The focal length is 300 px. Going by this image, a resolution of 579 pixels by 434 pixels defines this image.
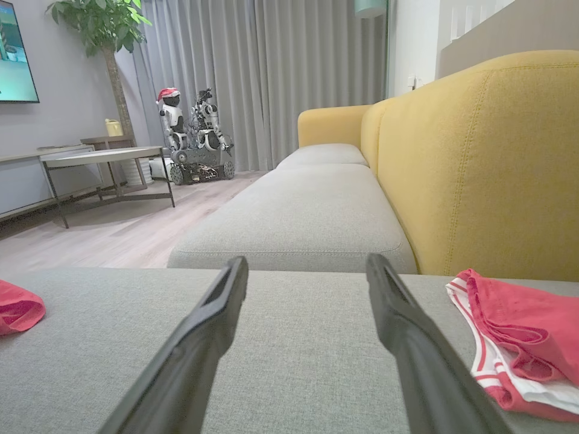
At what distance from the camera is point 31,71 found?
2.452 meters

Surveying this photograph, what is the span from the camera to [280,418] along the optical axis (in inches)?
8.13

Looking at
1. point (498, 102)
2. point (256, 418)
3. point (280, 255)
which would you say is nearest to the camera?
point (256, 418)

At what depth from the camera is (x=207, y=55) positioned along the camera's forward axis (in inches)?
142.27

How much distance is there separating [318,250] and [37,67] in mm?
3165

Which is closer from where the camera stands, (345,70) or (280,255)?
(280,255)

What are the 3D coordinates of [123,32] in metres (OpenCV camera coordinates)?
(-1.540, -1.708, 2.910)

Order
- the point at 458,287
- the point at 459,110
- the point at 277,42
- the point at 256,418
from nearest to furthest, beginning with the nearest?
1. the point at 256,418
2. the point at 458,287
3. the point at 459,110
4. the point at 277,42

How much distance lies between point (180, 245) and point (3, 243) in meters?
1.947

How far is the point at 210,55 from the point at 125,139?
1.463 m

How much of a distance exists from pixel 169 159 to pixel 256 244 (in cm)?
316.5

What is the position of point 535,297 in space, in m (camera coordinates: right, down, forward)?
(0.238, 0.077, 0.268)

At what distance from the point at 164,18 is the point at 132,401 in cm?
444.9

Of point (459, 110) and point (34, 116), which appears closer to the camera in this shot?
point (459, 110)

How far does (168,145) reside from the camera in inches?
149.93

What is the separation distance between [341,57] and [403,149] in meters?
2.987

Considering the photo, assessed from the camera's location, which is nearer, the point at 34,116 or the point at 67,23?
the point at 34,116

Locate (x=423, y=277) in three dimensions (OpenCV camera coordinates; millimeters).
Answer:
(196, 89, 422)

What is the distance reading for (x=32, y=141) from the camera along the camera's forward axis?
2488 mm

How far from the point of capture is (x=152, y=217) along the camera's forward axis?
2141 mm

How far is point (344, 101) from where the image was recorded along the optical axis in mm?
3493

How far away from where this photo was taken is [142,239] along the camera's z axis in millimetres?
1727

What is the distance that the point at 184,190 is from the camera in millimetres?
2959
